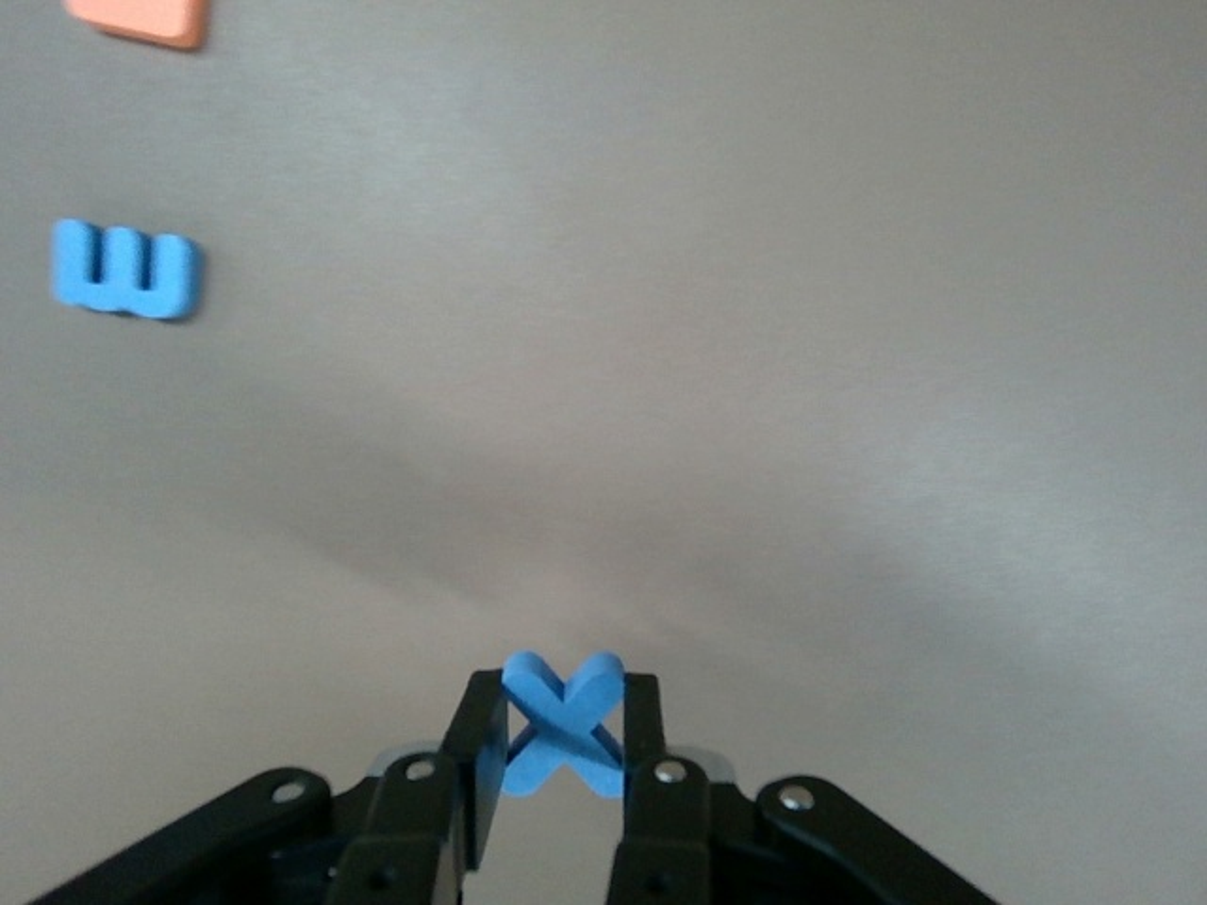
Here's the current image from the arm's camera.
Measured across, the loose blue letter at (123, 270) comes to 2.4 centimeters.
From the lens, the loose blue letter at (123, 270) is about 20.5 centimeters away.
